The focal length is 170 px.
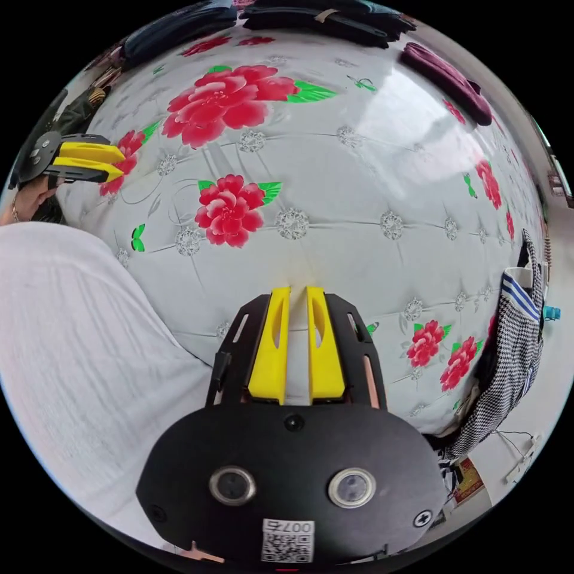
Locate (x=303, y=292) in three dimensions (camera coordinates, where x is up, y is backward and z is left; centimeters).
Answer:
(0.0, -18.0, -1.9)

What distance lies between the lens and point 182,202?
161 mm

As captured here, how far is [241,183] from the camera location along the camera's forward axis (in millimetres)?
158

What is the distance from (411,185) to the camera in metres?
0.15

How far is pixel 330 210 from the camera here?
163 mm

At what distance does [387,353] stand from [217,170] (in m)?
0.32

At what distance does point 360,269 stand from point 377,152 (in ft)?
0.49

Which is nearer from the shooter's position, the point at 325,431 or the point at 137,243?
the point at 325,431

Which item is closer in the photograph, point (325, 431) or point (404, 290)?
point (325, 431)

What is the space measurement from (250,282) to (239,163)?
137 mm

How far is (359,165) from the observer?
0.490 ft

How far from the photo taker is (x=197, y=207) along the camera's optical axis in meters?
0.16

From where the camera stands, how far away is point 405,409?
221 millimetres

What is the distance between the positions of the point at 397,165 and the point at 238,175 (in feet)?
0.64

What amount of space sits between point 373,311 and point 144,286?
0.30 metres

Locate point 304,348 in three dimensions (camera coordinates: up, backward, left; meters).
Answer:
(-0.068, -0.195, -0.022)

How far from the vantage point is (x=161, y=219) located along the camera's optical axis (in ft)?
0.54

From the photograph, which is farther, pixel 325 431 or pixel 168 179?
pixel 168 179

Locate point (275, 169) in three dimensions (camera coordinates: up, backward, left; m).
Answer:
(0.132, -0.154, 0.011)

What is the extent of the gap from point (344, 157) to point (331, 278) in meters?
0.14

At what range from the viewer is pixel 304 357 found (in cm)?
19.7
